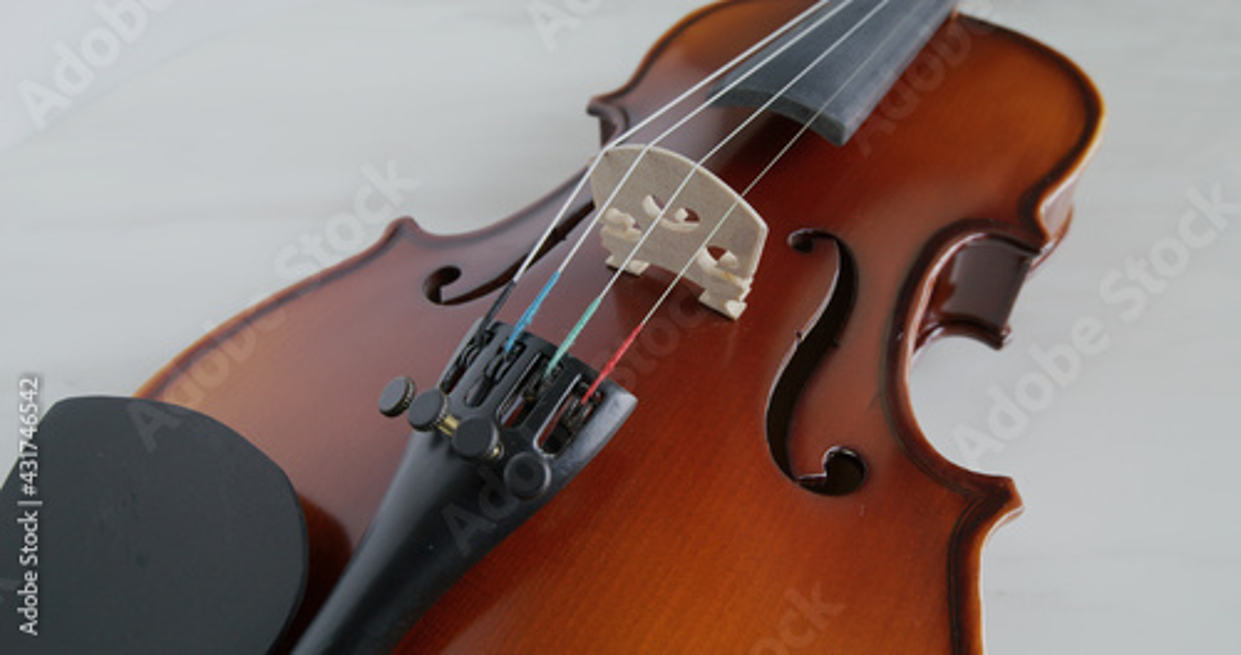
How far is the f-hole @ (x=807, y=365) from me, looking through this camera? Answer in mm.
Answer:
268
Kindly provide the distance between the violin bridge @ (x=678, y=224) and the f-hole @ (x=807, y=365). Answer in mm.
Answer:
40
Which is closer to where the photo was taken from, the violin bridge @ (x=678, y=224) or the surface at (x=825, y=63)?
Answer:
violin bridge @ (x=678, y=224)
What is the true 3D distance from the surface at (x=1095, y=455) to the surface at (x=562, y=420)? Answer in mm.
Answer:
158
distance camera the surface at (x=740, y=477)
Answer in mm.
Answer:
237
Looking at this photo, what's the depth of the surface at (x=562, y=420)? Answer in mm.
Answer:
224
